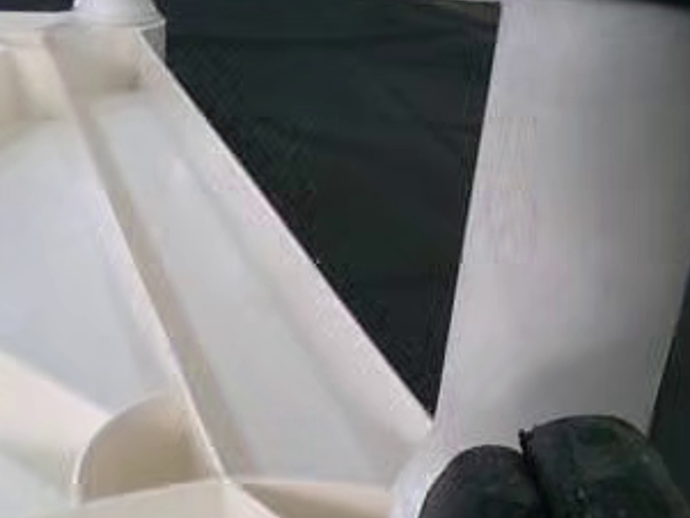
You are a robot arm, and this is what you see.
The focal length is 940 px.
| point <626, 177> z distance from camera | 4.4in |
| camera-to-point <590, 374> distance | 4.8in |
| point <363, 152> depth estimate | 20.1in |
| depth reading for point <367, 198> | 17.4in |
